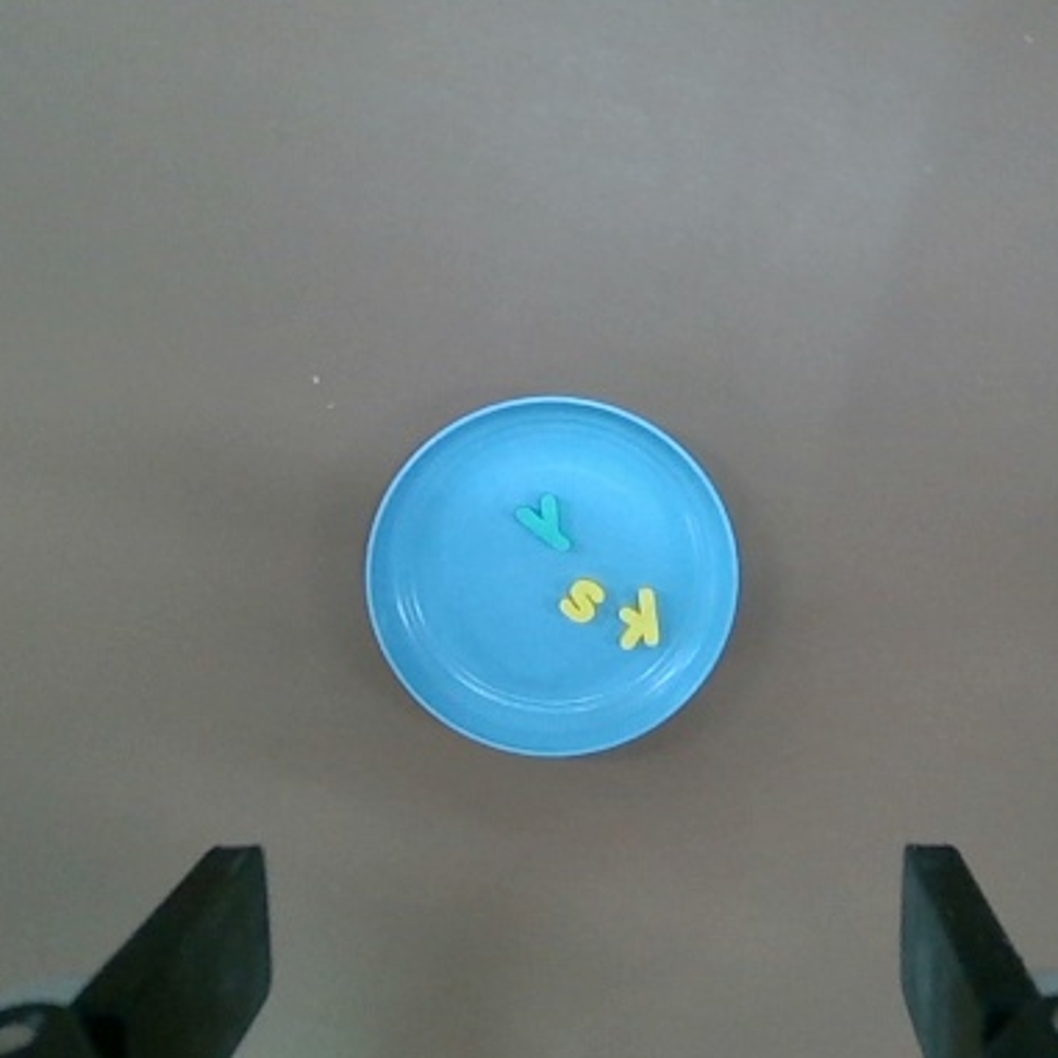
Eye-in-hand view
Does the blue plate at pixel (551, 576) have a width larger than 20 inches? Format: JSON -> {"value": false}
